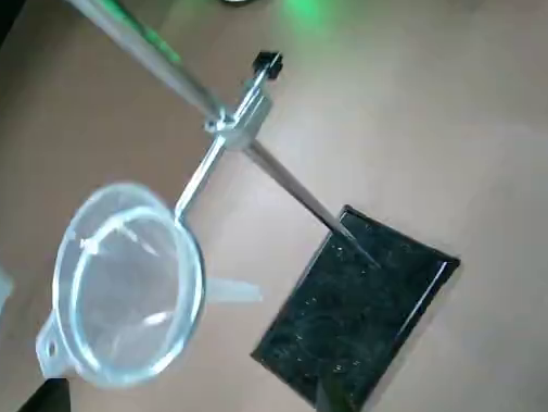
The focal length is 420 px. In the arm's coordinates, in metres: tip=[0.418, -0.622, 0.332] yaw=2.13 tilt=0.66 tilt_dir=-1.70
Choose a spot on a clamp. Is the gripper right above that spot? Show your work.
Clamp: at (243, 117)
Where the gripper would land: (384, 374)
Error right in the image ≈ 0.015 m (measured parallel to the ground, though from here the point appears left of the landing spot)
Error up in the image ≈ 0.113 m
Image right, in the arm's axes = (cos(yaw), sin(yaw)) = (cos(2.13), sin(2.13)) = (-0.531, 0.848)
Image up, in the arm's axes = (-sin(yaw), cos(yaw)) = (-0.848, -0.531)
Move = error right × image right + error up × image up = 0.015 × (-0.531, 0.848) + 0.113 × (-0.848, -0.531) = (-0.104, -0.047) m
Target = tip + move = (0.418, -0.622) + (-0.104, -0.047) = (0.314, -0.669) m
Length of the move = √((-0.104)² + (-0.047)²) = 0.114 m
Lined up (within 0.02 m)? 0.114 ≥ 0.02, so no
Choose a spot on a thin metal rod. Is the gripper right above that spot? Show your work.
Thin metal rod: at (294, 187)
Where the gripper would land: (384, 374)
Error right in the image ≈ 0.007 m (measured parallel to the ground, though from here the point appears left of the landing spot)
Error up in the image ≈ 0.110 m
Image right, in the arm's axes = (cos(yaw), sin(yaw)) = (cos(2.13), sin(2.13)) = (-0.531, 0.848)
Image up, in the arm's axes = (-sin(yaw), cos(yaw)) = (-0.848, -0.531)
Move = error right × image right + error up × image up = 0.007 × (-0.531, 0.848) + 0.110 × (-0.848, -0.531) = (-0.097, -0.052) m
Target = tip + move = (0.418, -0.622) + (-0.097, -0.052) = (0.321, -0.674) m
Length of the move = √((-0.097)² + (-0.052)²) = 0.110 m
Lined up (within 0.02 m)? 0.110 ≥ 0.02, so no
